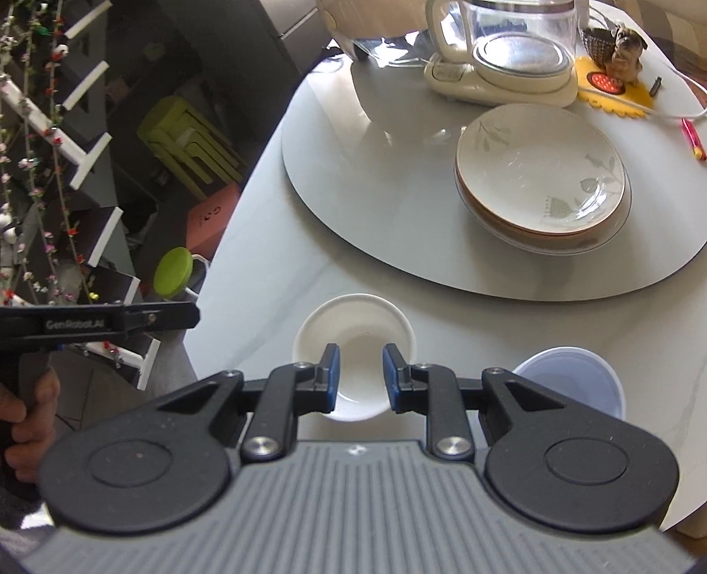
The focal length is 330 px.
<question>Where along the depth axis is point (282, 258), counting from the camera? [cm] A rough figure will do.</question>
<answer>43 centimeters.</answer>
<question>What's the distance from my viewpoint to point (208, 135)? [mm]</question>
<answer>1405 millimeters.</answer>
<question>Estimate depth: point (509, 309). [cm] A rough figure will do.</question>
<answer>30 centimeters.</answer>
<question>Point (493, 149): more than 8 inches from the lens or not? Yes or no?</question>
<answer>Yes.</answer>
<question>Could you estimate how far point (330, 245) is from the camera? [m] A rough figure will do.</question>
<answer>0.41 meters.</answer>
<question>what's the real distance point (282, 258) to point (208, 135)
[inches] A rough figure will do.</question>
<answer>53 inches.</answer>
